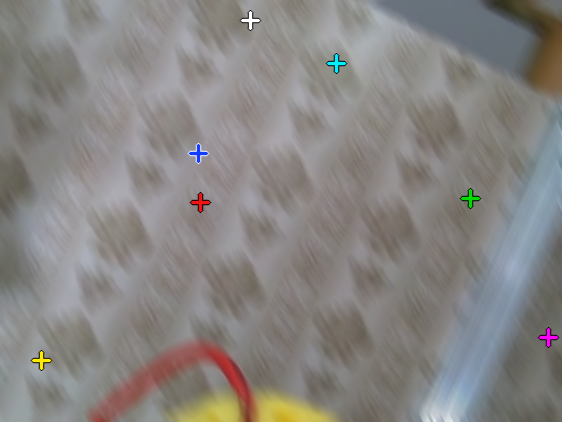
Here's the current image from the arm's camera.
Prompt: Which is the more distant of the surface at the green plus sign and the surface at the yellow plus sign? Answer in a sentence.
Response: From the camera's viewpoint, the farther of the surface at the green plus sign and the surface at the yellow plus sign is the surface at the green plus sign.

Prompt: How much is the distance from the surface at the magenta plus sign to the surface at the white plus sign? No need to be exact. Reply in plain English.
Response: Straight-line distance, the surface at the magenta plus sign to the surface at the white plus sign: 47 cm.

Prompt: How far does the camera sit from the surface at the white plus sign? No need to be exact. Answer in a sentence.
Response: The distance from the camera to the surface at the white plus sign comes out to 58 cm.

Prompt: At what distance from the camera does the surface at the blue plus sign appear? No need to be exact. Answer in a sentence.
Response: The camera is separated from the surface at the blue plus sign by 57 cm.

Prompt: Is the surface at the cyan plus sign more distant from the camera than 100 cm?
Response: no

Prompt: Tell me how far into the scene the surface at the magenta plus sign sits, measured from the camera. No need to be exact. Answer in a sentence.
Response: The estimated depth of the surface at the magenta plus sign from the camera is 52 cm.

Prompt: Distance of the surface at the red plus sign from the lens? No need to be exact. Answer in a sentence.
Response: The camera is separated from the surface at the red plus sign by 57 cm.

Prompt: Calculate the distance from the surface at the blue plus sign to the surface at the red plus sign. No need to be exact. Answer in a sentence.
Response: The Euclidean distance from the surface at the blue plus sign to the surface at the red plus sign measures 6 cm.

